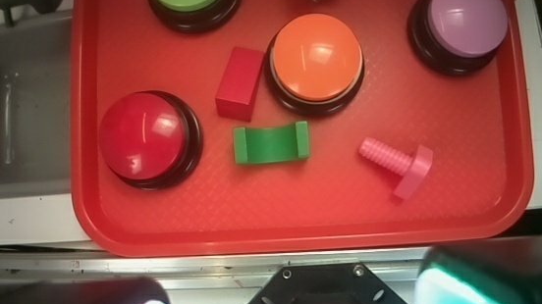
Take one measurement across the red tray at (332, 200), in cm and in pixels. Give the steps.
True size ≈ 44.6 cm
Edge pixels: (72, 99), (526, 99)
Apparent size = 526 − 72 = 454 px
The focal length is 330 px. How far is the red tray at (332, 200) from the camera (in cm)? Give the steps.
Distance from the camera = focal length × true size / apparent size = 330 × 44.6 / 454 = 32.4 cm
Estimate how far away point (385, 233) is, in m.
0.302
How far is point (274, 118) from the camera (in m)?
0.316
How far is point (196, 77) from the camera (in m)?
0.318
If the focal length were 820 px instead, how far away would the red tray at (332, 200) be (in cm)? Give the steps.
Distance from the camera = focal length × true size / apparent size = 820 × 44.6 / 454 = 80.6 cm
